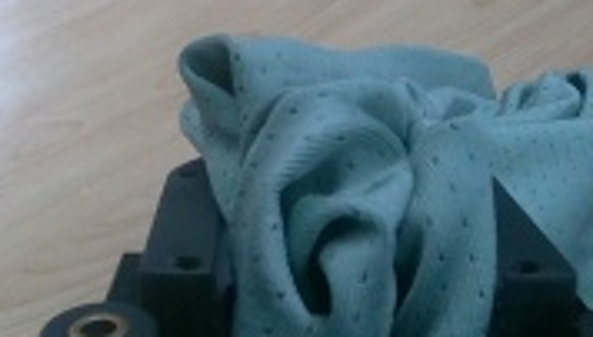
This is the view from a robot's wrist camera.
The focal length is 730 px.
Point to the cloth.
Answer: (358, 271)
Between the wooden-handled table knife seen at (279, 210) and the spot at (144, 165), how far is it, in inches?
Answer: not visible
